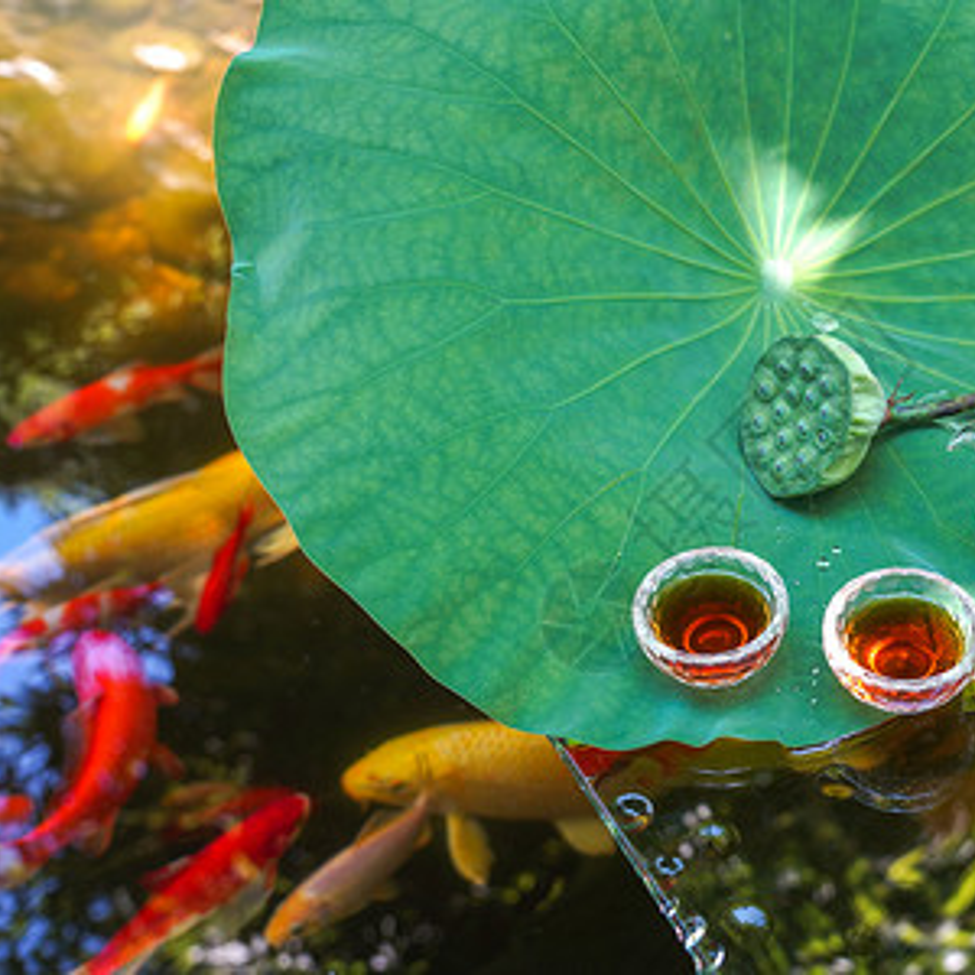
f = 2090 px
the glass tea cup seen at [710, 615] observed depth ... 32.7 inches
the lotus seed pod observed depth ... 33.3 inches
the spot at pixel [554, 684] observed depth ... 31.7 inches
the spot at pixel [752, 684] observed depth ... 32.2 inches
